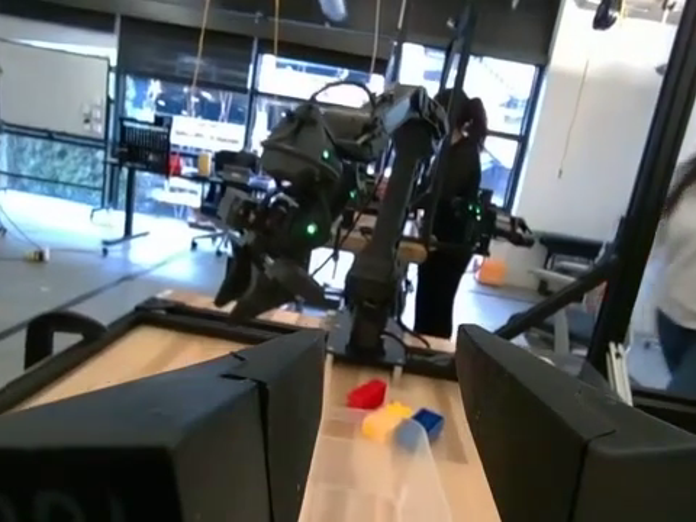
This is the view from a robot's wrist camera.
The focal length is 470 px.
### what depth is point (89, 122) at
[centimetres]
431.9 centimetres

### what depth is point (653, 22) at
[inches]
156.6 inches

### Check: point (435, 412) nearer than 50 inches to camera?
Yes

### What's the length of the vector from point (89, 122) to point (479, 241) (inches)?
153.7 inches

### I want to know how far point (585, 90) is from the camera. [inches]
161.8 inches

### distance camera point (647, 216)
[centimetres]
67.6 centimetres

